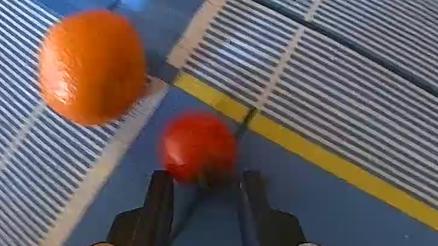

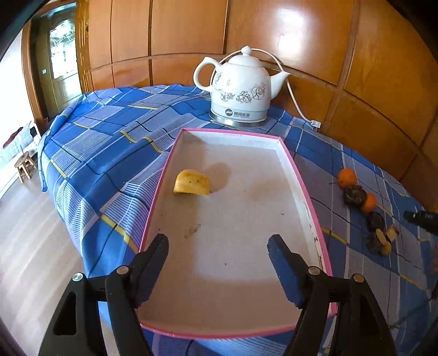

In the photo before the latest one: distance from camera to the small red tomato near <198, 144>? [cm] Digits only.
11.3

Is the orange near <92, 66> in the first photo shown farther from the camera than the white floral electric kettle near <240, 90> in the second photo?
Nope

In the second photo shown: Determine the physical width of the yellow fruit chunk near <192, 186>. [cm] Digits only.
4.4

